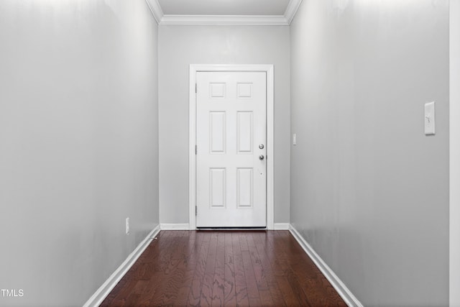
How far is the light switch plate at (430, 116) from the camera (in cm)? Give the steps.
Edges: (429, 102), (430, 135)
True size ≈ 12.1 cm
Size in the image = sqrt((430 - 429)^2 + (135 - 102)^2) = 33 px
Focal length ≈ 390 px
Depth = focal length * true size / size in the image = 390 * 12.1 / 33 = 143.0 cm
